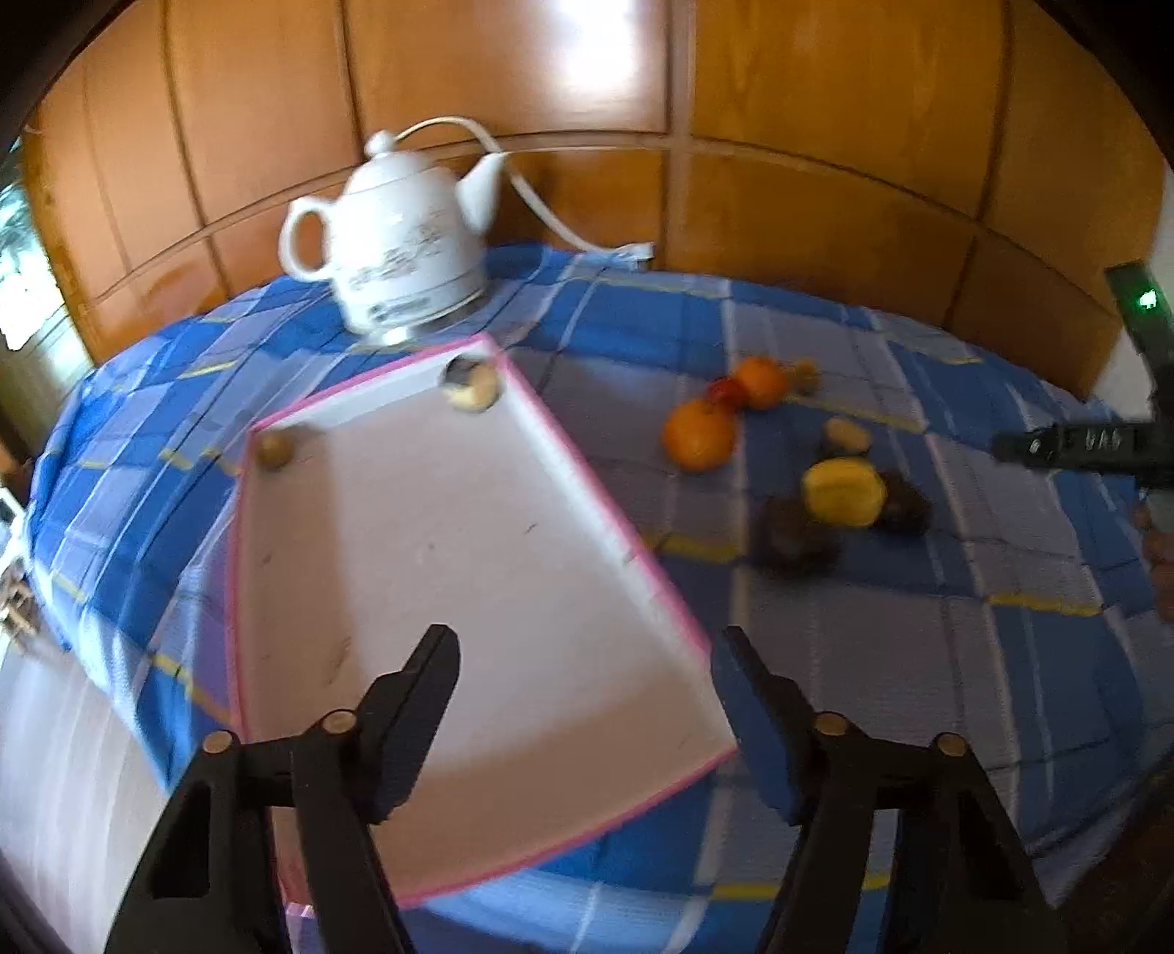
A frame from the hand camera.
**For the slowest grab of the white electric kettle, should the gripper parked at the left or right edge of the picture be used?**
right

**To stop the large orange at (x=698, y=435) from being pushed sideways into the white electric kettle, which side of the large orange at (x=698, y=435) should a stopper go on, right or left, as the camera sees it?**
left

